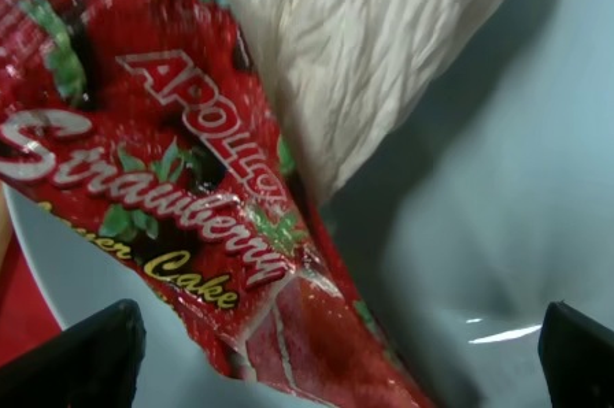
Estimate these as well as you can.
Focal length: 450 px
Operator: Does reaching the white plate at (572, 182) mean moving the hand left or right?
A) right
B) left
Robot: A
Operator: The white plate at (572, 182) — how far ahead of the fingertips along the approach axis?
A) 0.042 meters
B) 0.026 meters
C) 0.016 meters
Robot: C
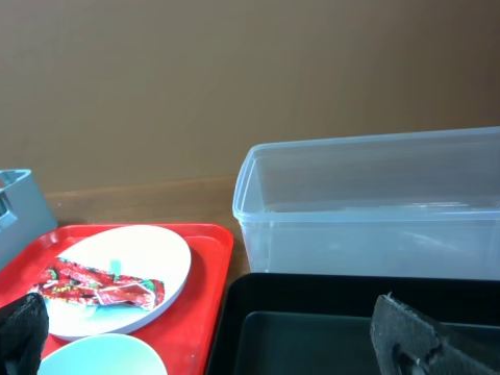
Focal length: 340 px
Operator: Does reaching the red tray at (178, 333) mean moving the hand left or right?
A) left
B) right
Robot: A
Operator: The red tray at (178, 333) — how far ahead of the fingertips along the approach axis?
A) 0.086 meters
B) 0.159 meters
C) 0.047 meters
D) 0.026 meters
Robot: B
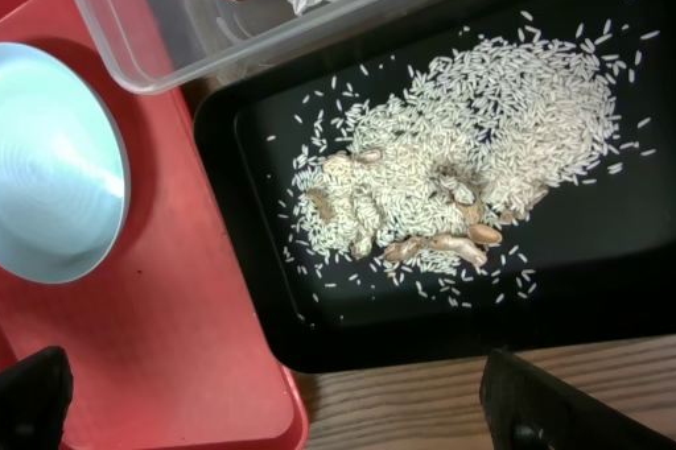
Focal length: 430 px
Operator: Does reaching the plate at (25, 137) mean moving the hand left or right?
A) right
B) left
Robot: B
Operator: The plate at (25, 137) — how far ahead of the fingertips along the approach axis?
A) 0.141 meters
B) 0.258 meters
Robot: B
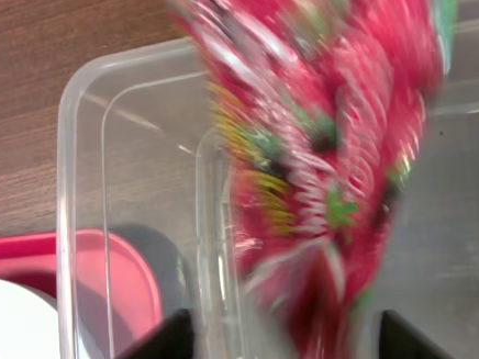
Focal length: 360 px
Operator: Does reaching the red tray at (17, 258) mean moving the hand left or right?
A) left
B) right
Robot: A
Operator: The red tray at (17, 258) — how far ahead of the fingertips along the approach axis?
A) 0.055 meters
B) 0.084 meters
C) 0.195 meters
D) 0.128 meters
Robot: D
